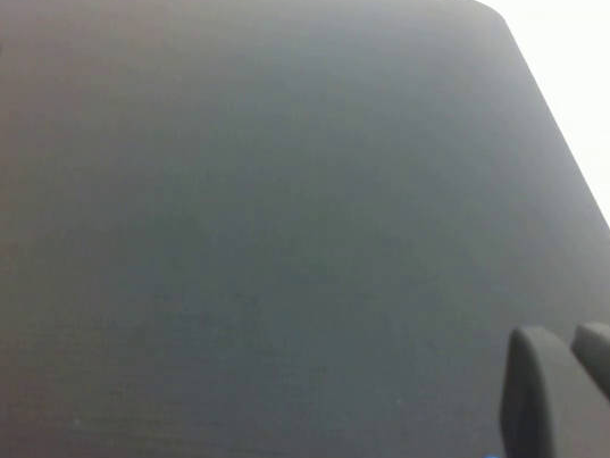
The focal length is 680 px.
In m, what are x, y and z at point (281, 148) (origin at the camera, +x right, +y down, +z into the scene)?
(-0.013, -0.045, 0.378)

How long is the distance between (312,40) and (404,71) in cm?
6.7

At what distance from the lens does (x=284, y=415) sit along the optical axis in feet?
0.845

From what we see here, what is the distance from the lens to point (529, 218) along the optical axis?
39.3 cm

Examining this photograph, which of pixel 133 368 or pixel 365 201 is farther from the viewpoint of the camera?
pixel 365 201

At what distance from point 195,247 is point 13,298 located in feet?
0.261

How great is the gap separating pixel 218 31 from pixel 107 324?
250 mm

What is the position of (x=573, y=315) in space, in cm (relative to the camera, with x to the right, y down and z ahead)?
(13.3, 4.3, 34.2)

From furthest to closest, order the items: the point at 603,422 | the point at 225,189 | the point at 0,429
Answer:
the point at 225,189, the point at 0,429, the point at 603,422

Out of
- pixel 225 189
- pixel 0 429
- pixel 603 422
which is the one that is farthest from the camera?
pixel 225 189

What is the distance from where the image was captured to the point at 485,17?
1.927 feet

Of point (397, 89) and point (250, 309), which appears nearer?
point (250, 309)

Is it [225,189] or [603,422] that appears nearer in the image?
[603,422]

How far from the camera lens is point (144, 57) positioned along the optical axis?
0.406 meters

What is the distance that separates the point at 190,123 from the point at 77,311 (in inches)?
5.57

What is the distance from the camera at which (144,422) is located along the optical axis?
241 millimetres

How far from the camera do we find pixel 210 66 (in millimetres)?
419

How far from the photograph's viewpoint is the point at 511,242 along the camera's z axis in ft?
1.220

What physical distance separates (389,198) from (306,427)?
0.154 meters

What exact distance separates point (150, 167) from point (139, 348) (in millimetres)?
108

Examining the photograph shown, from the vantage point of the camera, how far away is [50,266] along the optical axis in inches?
10.98

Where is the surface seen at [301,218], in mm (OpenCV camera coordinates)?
(-2, -5, 341)

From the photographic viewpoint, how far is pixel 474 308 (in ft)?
1.071
